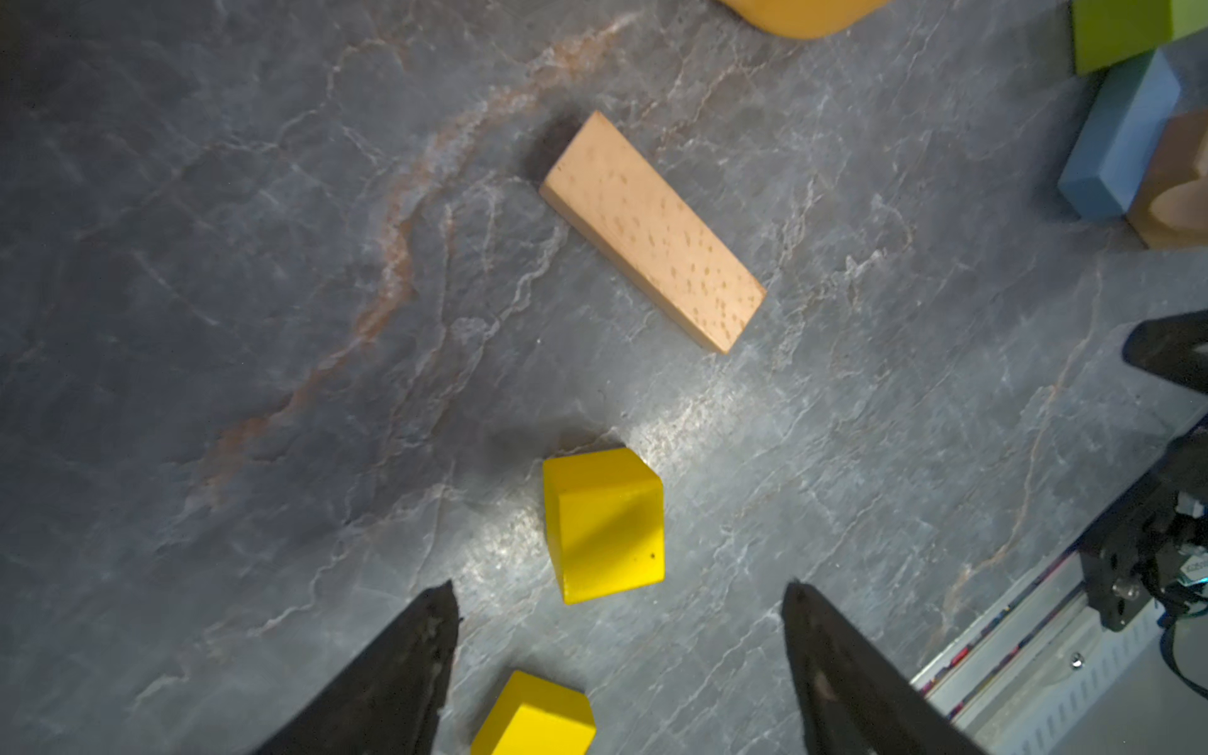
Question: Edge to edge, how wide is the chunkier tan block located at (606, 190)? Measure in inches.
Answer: 1.0

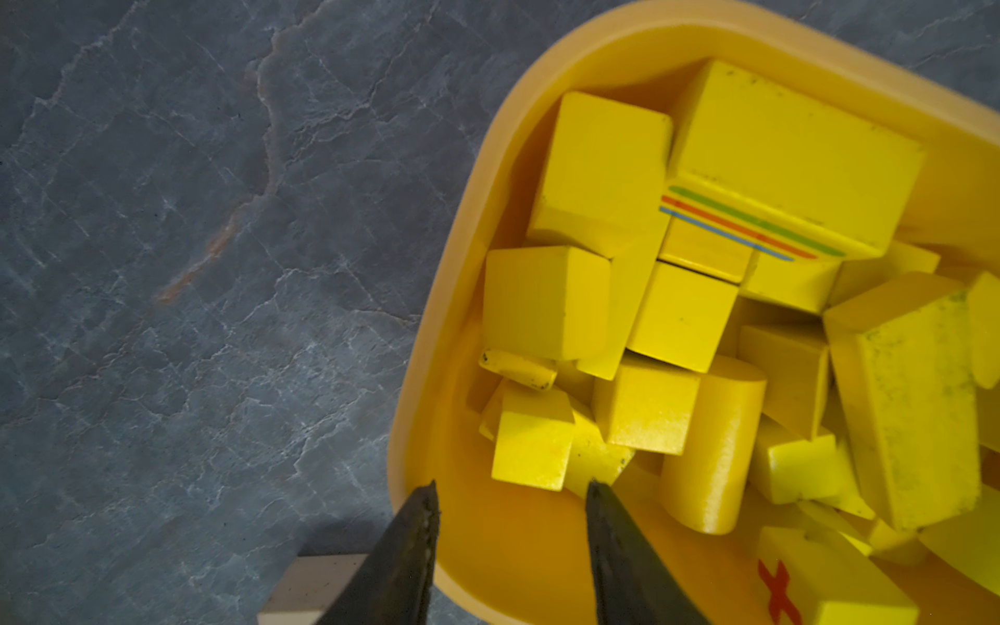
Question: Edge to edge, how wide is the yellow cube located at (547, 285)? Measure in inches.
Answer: 1.6

